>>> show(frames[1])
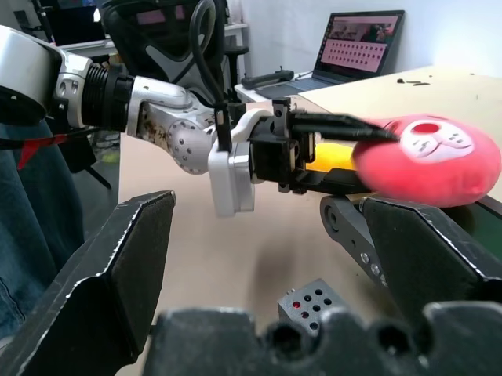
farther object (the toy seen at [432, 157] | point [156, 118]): point [156, 118]
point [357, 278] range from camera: 26.1 cm
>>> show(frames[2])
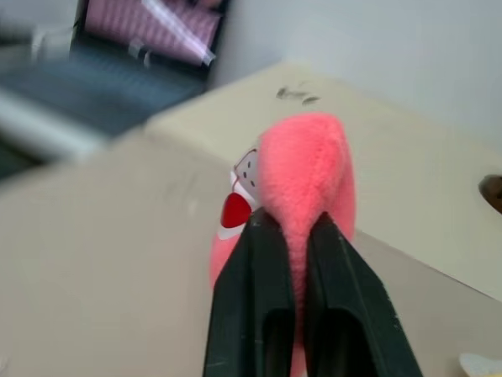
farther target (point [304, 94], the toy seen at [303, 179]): point [304, 94]
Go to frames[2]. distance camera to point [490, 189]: 42.1 cm
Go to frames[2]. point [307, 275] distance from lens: 6.9 cm
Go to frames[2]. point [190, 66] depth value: 70.5 cm
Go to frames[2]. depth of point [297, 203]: 7.7 cm
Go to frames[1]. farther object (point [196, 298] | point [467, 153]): point [196, 298]
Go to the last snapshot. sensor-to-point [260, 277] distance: 6.4 cm
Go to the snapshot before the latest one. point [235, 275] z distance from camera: 28.0 cm
